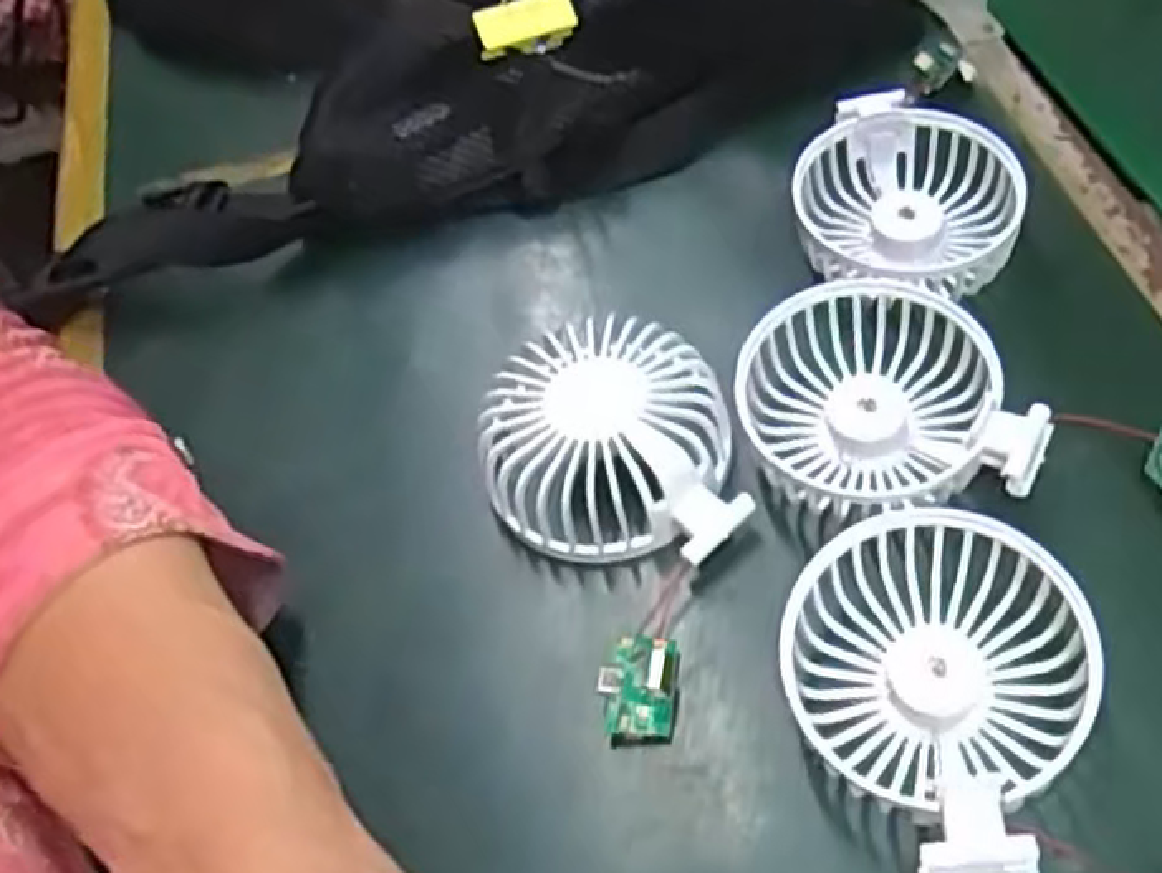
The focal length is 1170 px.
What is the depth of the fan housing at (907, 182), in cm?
46.8
